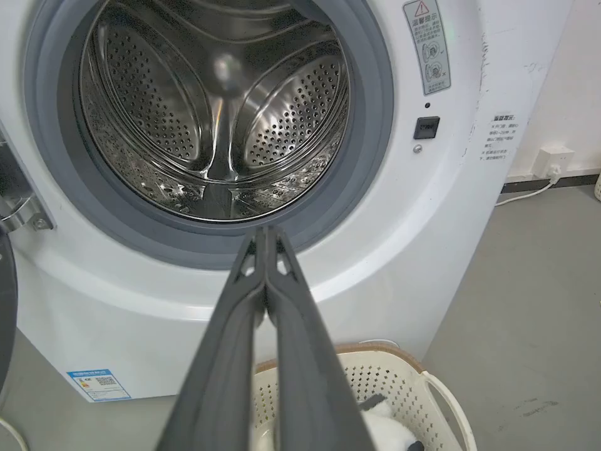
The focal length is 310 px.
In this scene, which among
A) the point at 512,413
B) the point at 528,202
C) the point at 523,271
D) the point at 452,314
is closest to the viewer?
the point at 512,413

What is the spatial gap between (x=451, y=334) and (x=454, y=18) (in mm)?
609

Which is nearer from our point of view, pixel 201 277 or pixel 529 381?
pixel 201 277

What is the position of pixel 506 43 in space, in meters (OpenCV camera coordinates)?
(0.169, -0.150, 0.255)

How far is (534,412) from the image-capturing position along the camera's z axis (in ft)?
1.814

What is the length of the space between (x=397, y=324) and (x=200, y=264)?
309 millimetres

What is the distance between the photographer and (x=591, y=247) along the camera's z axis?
2.888 feet

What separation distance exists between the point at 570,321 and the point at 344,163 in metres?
0.699

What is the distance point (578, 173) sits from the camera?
1.081 metres

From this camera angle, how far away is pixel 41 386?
1.818 ft

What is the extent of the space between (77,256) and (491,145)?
0.467 meters

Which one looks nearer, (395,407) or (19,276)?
(19,276)

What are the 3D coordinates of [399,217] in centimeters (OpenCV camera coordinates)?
(11.6, -1.0, 37.4)

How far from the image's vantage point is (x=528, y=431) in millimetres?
529

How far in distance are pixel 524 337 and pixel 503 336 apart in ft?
0.141

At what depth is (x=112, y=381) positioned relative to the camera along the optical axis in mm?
474

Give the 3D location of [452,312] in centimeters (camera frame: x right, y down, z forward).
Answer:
(33.7, 19.5, 71.3)

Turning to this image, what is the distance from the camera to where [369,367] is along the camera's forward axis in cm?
50.2

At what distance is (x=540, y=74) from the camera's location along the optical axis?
27.6 centimetres

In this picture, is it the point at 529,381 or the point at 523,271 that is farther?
the point at 523,271

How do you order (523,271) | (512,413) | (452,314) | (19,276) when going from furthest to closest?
(523,271) → (452,314) → (512,413) → (19,276)

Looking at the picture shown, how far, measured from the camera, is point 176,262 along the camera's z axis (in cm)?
36.6

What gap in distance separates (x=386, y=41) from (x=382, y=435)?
0.460m
